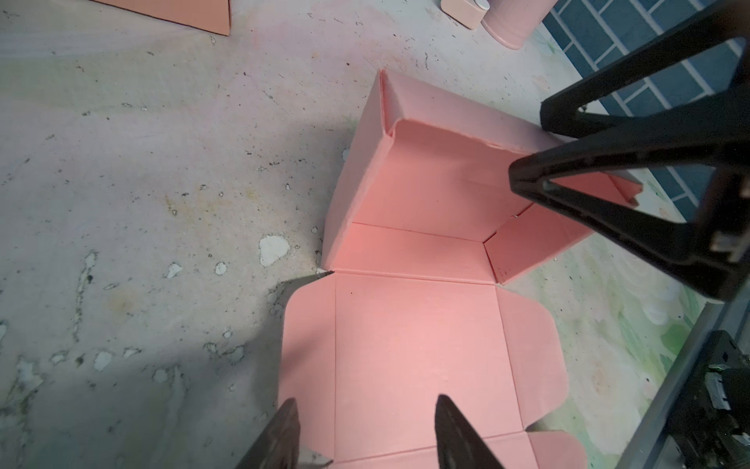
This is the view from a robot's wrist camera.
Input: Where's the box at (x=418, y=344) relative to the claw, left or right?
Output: right
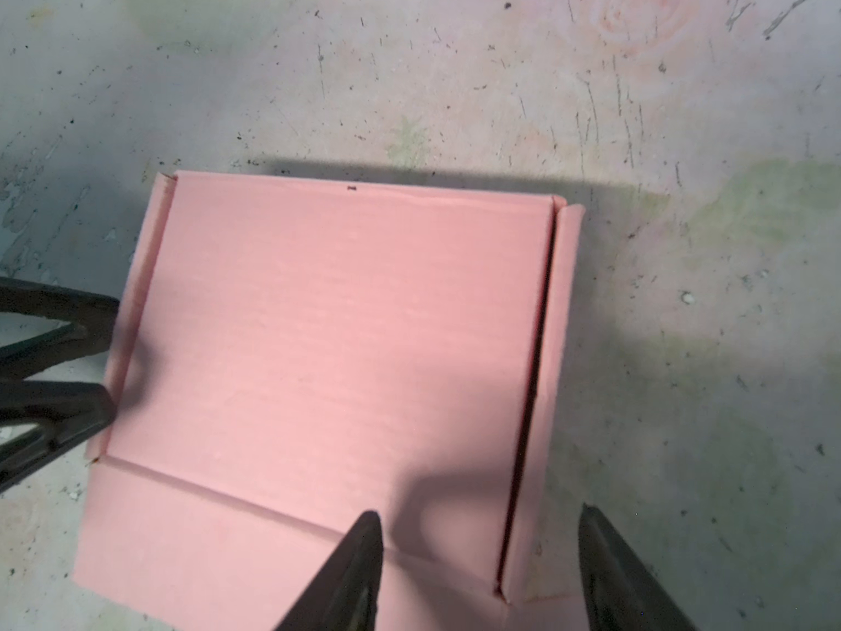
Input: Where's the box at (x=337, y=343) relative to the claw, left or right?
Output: left
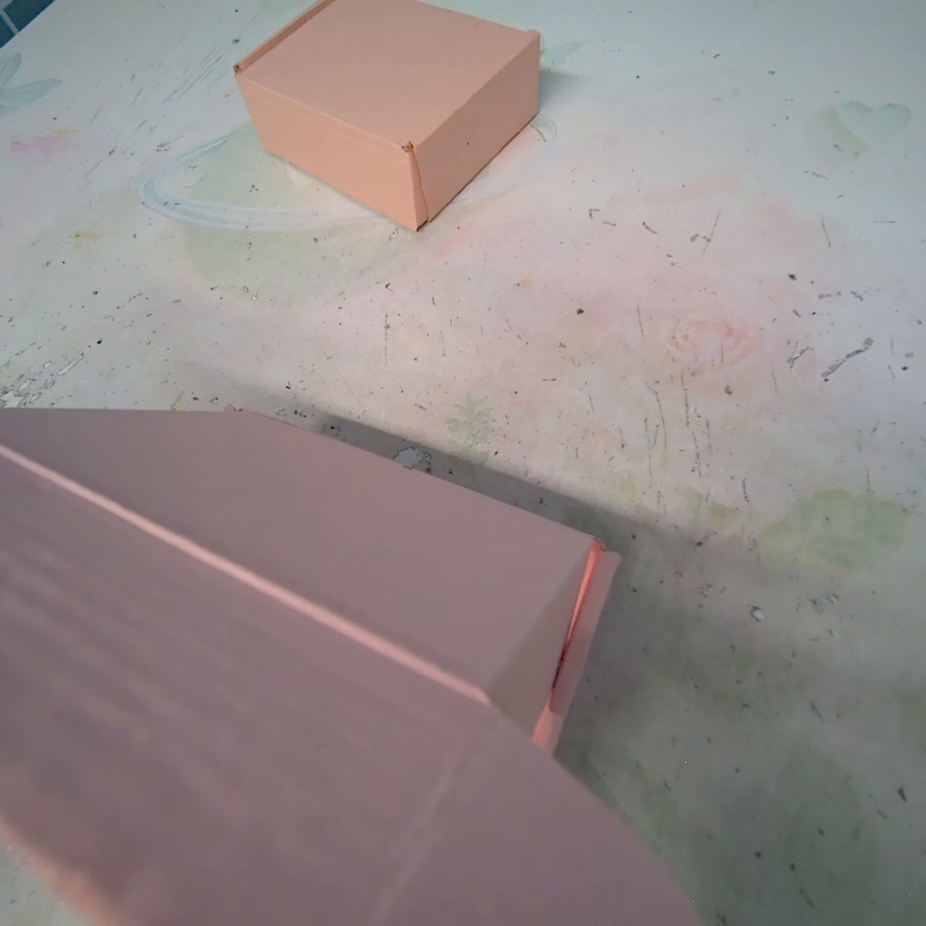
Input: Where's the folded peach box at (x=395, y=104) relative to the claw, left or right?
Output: left
